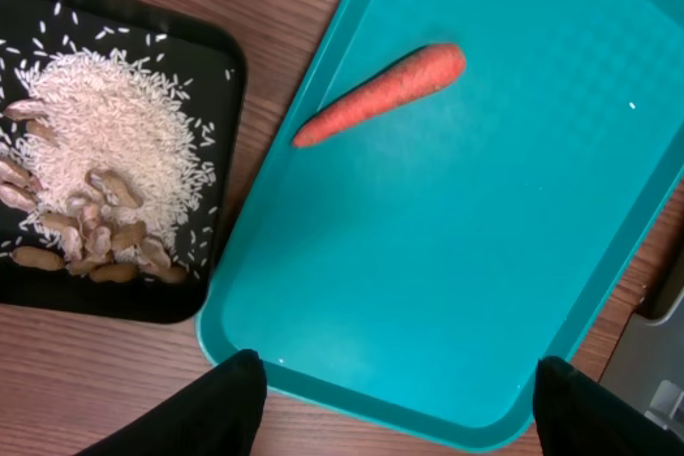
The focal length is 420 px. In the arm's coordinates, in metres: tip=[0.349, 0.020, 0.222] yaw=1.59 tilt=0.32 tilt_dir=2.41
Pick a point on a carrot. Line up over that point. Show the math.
Carrot: pixel (430, 69)
Spot straight below the gripper: (332, 200)
Gap right in the picture ≈ 0.064 m
Gap up in the picture ≈ 0.090 m
Picture right, in the arm's axes = (cos(yaw), sin(yaw)) = (cos(1.59), sin(1.59)) = (-0.019, 1.000)
Picture up, in the arm's axes = (-sin(yaw), cos(yaw)) = (-1.000, -0.019)
Move = gap right * picture right + gap up * picture up = 0.064 * (-0.019, 1.000) + 0.090 * (-1.000, -0.019) = (-0.091, 0.062) m
Goal = tip + move = (0.349, 0.020) + (-0.091, 0.062) = (0.258, 0.082) m
Distance to move = sqrt((-0.091)^2 + 0.062^2) = 0.110 m
Already lined up (within 0.02 m)? 0.110 >= 0.02, so no
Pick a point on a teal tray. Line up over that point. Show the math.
Teal tray: pixel (439, 233)
Spot straight below the gripper: (332, 200)
Gap right in the picture ≈ 0.083 m
Gap up in the picture ≈ -0.029 m
Picture right, in the arm's axes = (cos(yaw), sin(yaw)) = (cos(1.59), sin(1.59)) = (-0.019, 1.000)
Picture up, in the arm's axes = (-sin(yaw), cos(yaw)) = (-1.000, -0.019)
Move = gap right * picture right + gap up * picture up = 0.083 * (-0.019, 1.000) + (-0.029) * (-1.000, -0.019) = (0.027, 0.084) m
Goal = tip + move = (0.349, 0.020) + (0.027, 0.084) = (0.376, 0.104) m
Distance to move = sqrt(0.027^2 + 0.084^2) = 0.088 m
Already lined up (within 0.02 m)? 0.088 >= 0.02, so no
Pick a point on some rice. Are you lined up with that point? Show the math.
Rice: pixel (117, 121)
Spot straight below the gripper: (332, 200)
Gap right in the picture ≈ -0.131 m
Gap up in the picture ≈ 0.055 m
Picture right, in the arm's axes = (cos(yaw), sin(yaw)) = (cos(1.59), sin(1.59)) = (-0.019, 1.000)
Picture up, in the arm's axes = (-sin(yaw), cos(yaw)) = (-1.000, -0.019)
Move = gap right * picture right + gap up * picture up = -0.131 * (-0.019, 1.000) + 0.055 * (-1.000, -0.019) = (-0.053, -0.132) m
Goal = tip + move = (0.349, 0.020) + (-0.053, -0.132) = (0.296, -0.112) m
Distance to move = sqrt((-0.053)^2 + (-0.132)^2) = 0.142 m
Lined up (within 0.02 m)? 0.142 >= 0.02, so no
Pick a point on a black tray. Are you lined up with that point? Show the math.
Black tray: pixel (201, 50)
Spot straight below the gripper: (332, 200)
Gap right in the picture ≈ -0.081 m
Gap up in the picture ≈ 0.100 m
Picture right, in the arm's axes = (cos(yaw), sin(yaw)) = (cos(1.59), sin(1.59)) = (-0.019, 1.000)
Picture up, in the arm's axes = (-sin(yaw), cos(yaw)) = (-1.000, -0.019)
Move = gap right * picture right + gap up * picture up = -0.081 * (-0.019, 1.000) + 0.100 * (-1.000, -0.019) = (-0.098, -0.083) m
Goal = tip + move = (0.349, 0.020) + (-0.098, -0.083) = (0.251, -0.063) m
Distance to move = sqrt((-0.098)^2 + (-0.083)^2) = 0.128 m
Lined up (within 0.02 m)? 0.128 >= 0.02, so no
